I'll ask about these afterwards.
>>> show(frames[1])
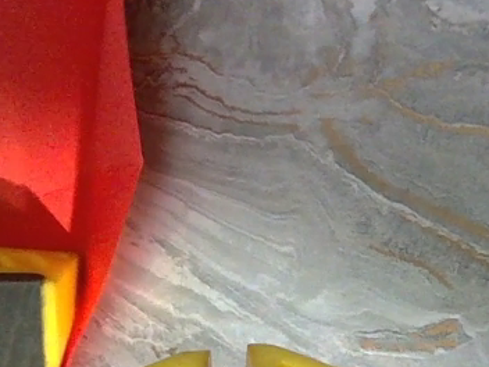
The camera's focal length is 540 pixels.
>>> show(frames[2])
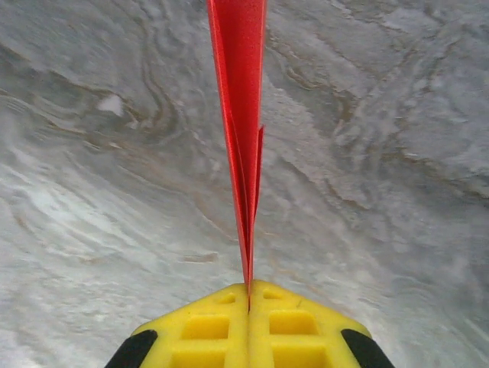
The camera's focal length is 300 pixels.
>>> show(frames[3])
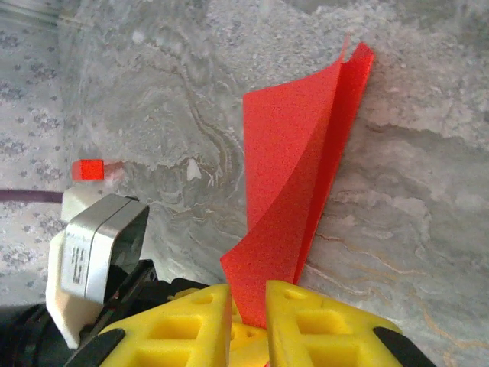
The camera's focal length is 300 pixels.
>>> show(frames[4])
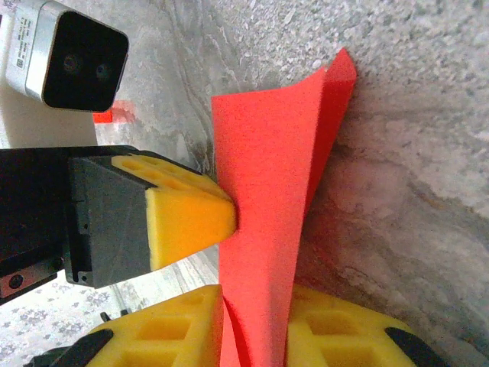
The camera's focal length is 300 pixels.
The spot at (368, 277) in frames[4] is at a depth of 8 centimeters.
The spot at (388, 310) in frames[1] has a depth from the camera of 12 centimeters.
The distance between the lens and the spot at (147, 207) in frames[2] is 23 centimeters.
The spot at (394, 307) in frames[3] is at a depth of 12 centimeters.
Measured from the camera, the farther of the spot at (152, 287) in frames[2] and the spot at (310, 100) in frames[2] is the spot at (310, 100) in frames[2].
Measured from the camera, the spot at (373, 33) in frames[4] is 7 centimeters away.
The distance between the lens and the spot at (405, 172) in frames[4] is 7 centimeters.
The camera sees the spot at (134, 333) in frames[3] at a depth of 6 centimeters.
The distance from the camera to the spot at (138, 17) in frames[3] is 31 centimeters.
